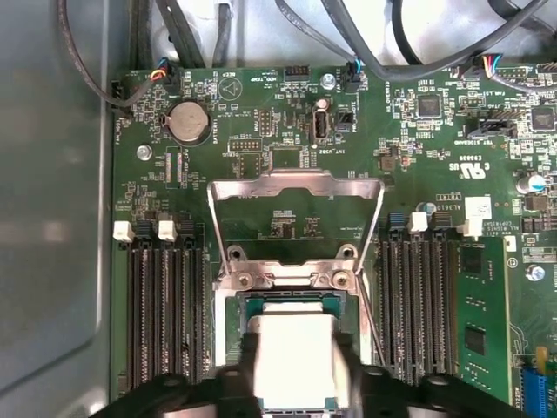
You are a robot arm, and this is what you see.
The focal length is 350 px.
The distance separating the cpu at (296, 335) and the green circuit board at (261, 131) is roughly 4 in.
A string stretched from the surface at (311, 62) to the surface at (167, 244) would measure 5 in.
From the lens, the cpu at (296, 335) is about 6 in away.
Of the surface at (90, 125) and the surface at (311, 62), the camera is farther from the surface at (311, 62).
